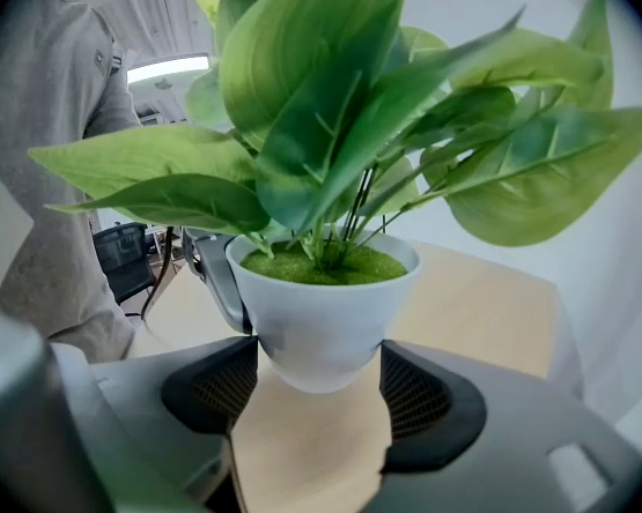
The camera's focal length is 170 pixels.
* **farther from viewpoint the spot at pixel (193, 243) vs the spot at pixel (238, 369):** the spot at pixel (193, 243)
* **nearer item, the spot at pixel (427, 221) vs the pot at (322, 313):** the pot at (322, 313)
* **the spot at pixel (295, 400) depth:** 162 millimetres
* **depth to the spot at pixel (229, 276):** 121 millimetres
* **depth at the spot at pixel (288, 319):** 61 millimetres
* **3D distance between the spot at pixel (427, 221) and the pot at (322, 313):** 752 millimetres
